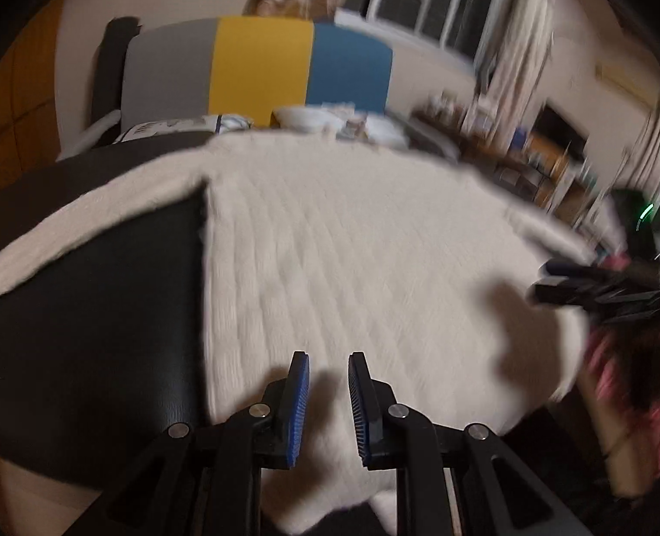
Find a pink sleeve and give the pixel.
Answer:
[606,370]

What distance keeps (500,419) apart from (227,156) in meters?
0.381

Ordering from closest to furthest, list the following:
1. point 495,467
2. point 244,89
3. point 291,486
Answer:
point 495,467
point 291,486
point 244,89

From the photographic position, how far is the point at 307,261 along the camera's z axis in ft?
0.625

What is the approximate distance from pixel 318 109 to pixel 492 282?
34.69 inches

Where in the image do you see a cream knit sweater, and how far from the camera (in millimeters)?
(355, 255), 210 millimeters

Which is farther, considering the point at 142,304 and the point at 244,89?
the point at 244,89

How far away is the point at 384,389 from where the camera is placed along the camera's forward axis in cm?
8.7

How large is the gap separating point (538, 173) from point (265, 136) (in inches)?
72.40

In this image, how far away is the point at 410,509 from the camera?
0.120ft

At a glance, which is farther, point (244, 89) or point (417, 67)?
point (417, 67)

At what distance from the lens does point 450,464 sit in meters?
0.057

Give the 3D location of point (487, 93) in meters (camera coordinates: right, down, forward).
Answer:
(1.023, -1.175, 1.236)

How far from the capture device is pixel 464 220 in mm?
324

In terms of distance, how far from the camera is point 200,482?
50mm

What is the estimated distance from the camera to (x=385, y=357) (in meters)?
0.145

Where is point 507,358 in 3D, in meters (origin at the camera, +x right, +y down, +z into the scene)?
(0.139, 0.068, 0.164)

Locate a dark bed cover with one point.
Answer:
(96, 315)

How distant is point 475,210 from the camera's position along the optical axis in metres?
0.365

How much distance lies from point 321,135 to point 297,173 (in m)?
0.166
